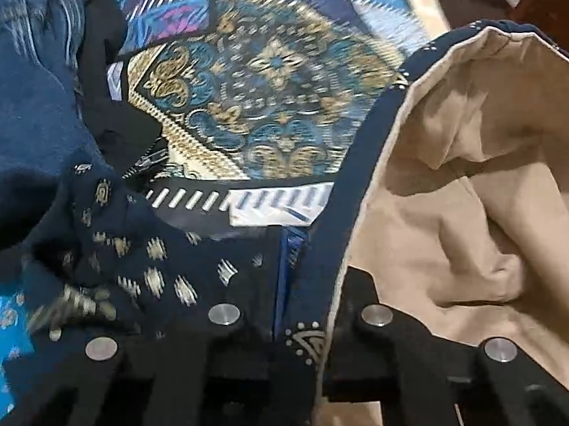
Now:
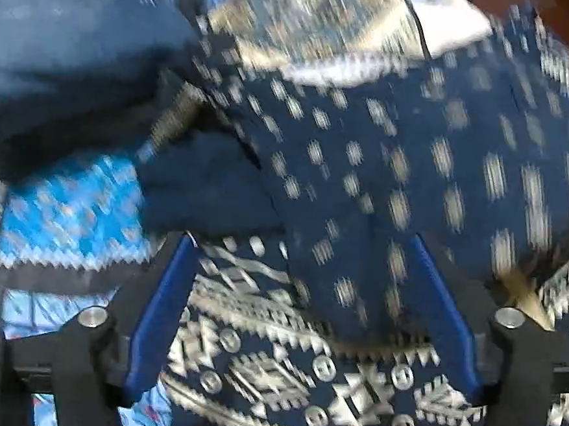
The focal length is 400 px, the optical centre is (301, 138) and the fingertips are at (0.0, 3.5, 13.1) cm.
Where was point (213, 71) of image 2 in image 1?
[105, 235]
